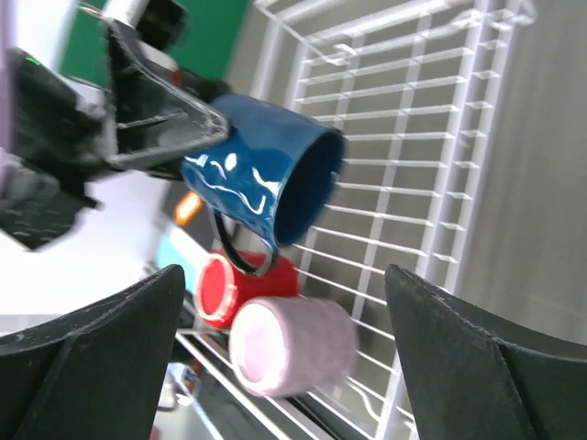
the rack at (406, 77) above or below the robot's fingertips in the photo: Above
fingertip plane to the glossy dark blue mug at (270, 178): 6.8 cm
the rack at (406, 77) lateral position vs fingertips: Right by 13.5 cm
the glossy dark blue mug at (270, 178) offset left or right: Left by 0.9 cm
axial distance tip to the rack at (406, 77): 31.1 cm
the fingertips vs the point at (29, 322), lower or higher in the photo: Higher
